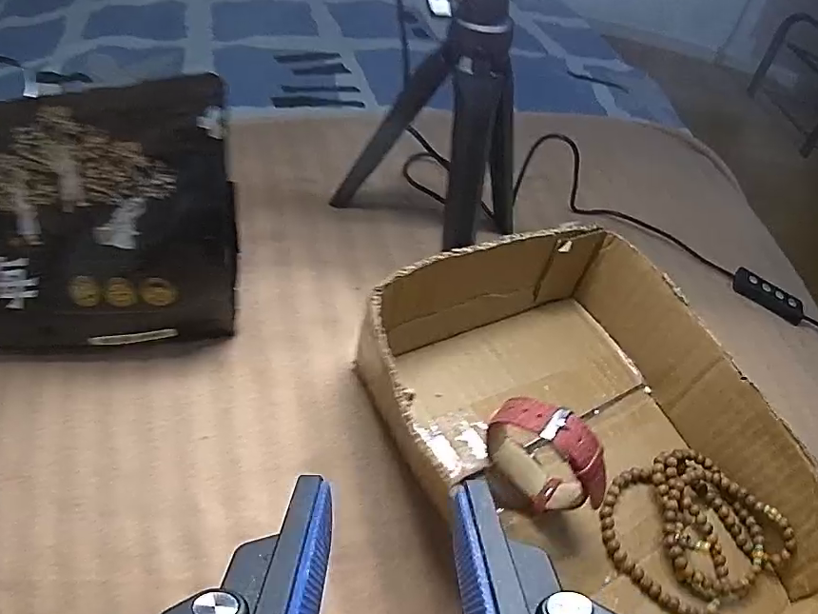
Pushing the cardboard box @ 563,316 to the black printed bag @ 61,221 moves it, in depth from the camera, closer
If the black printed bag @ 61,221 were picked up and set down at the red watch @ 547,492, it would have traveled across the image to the right.
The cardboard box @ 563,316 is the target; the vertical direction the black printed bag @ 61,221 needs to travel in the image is down.
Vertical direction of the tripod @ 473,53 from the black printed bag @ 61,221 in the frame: up
